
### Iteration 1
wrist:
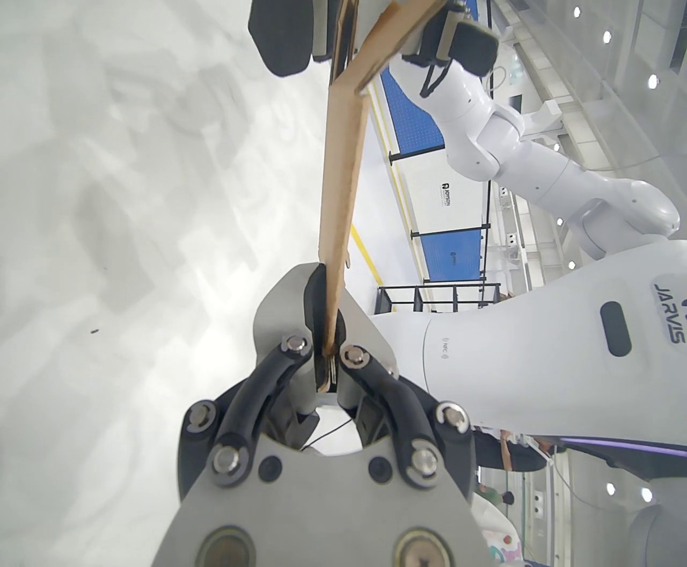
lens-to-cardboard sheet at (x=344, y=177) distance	85 millimeters.
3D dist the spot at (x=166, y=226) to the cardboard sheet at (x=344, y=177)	193 millimeters.
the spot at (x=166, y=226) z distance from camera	213 millimeters.
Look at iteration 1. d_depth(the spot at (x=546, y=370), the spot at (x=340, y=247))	229 millimeters.
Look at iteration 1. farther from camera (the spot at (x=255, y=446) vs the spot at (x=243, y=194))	The spot at (x=243, y=194).

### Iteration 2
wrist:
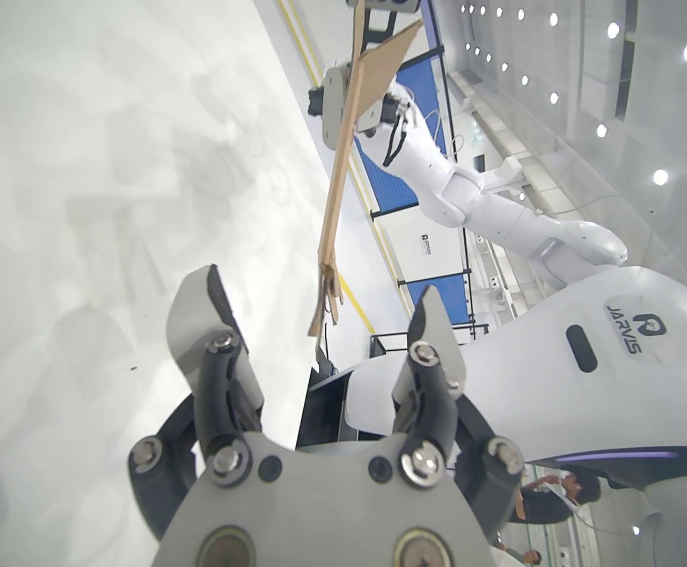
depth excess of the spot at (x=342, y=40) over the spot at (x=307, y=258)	1697 millimeters.
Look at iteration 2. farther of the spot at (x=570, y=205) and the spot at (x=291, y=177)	The spot at (x=570, y=205).
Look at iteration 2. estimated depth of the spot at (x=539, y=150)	4555 millimeters.
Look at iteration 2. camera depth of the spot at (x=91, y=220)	185 millimeters.
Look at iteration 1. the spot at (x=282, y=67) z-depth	172 millimeters.
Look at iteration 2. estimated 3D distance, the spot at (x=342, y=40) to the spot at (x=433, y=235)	2372 millimeters.
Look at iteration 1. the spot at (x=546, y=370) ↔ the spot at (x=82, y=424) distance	483 millimeters.
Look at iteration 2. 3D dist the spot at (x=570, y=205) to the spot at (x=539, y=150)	1331 millimeters.
